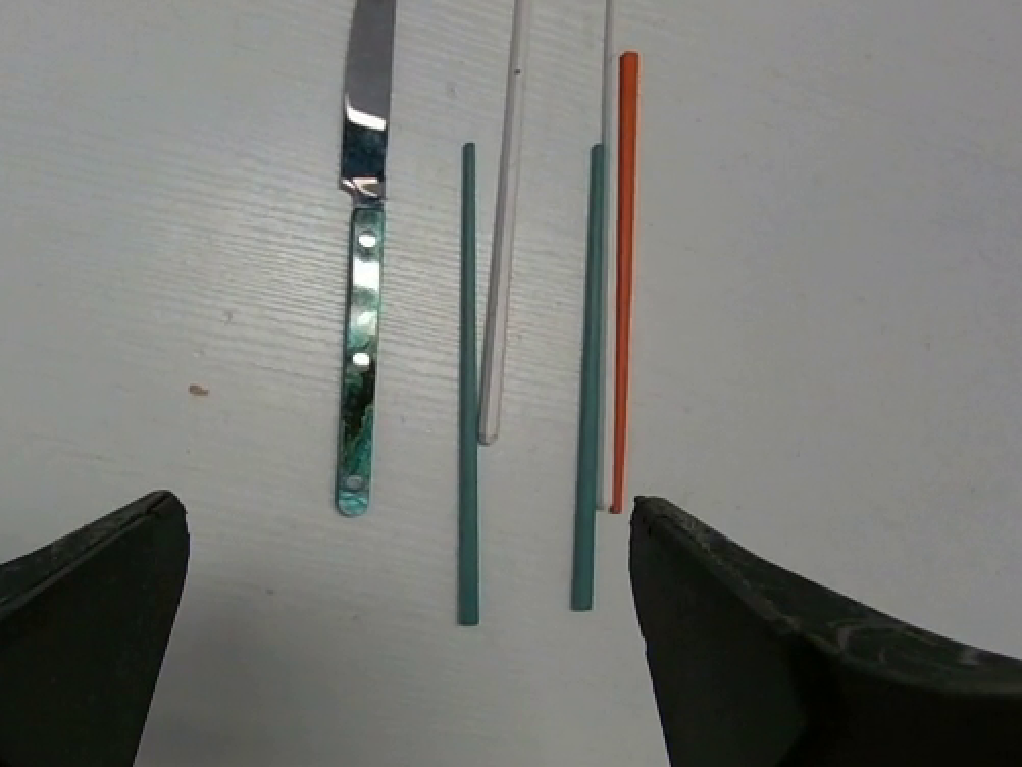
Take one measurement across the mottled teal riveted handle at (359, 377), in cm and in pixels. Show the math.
Real size ≈ 11.6 cm
Endpoints: (352, 515), (368, 207)
Size in the image = √((368 - 352)² + (515 - 207)²) = 308 px
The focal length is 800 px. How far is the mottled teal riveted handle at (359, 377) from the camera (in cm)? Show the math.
Depth = focal length × real size / size in the image = 800 × 11.6 / 308 = 30.1 cm
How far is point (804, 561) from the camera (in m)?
0.344
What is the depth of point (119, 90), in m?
0.288
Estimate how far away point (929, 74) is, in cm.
35.7
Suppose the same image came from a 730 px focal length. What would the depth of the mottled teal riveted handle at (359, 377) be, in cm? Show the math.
Depth = focal length × real size / size in the image = 730 × 11.6 / 308 = 27.5 cm
